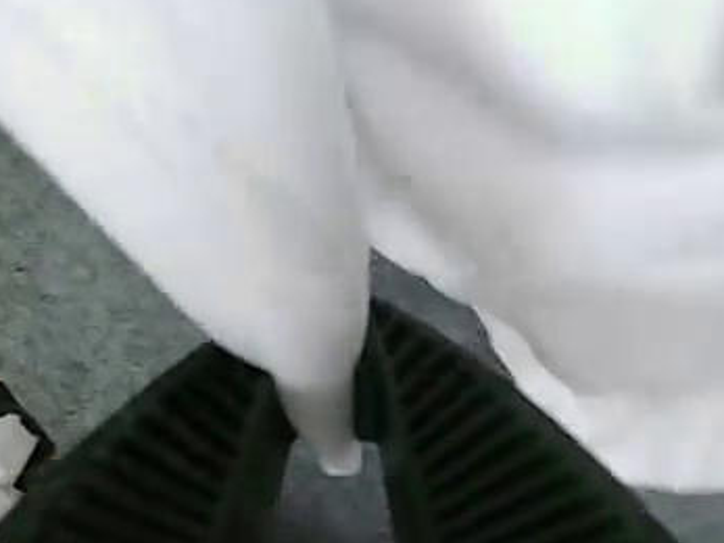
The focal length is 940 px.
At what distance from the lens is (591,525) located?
0.300 ft

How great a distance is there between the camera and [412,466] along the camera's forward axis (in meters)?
0.102

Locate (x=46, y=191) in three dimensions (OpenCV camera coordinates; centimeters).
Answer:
(-6.5, -1.7, 19.8)

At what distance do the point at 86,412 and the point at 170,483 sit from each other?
0.144 metres

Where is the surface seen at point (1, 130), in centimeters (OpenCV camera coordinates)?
(-7.2, -2.8, 19.0)

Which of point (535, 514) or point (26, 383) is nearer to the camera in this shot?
point (535, 514)

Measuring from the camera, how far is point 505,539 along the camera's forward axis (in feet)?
0.302

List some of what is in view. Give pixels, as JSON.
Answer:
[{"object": "white shirt", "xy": [620, 84]}]

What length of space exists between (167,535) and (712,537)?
181 millimetres

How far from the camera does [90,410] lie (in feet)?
0.766

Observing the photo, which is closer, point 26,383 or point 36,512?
point 36,512

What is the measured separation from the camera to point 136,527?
0.093 metres

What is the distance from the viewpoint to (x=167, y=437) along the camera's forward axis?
0.343 ft

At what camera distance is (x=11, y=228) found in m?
0.205

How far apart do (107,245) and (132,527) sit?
0.394 feet

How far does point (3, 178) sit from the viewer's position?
0.647 ft

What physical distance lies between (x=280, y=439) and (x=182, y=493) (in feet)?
0.071
